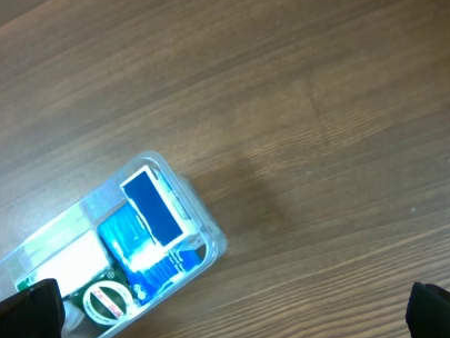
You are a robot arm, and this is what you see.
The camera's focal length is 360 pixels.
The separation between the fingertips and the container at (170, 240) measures 246 mm.
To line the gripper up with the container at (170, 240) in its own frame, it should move 69 mm to the left and 128 mm down.
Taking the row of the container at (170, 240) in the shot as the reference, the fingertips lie below it.
